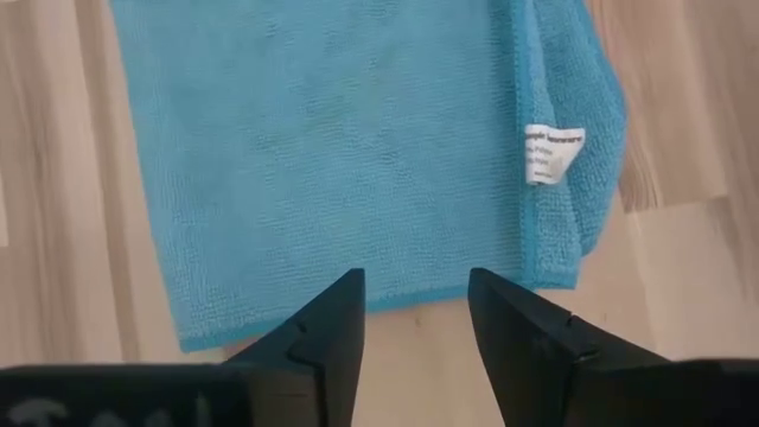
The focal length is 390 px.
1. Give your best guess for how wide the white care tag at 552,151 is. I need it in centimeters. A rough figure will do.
2 cm
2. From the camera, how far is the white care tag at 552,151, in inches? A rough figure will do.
6 in
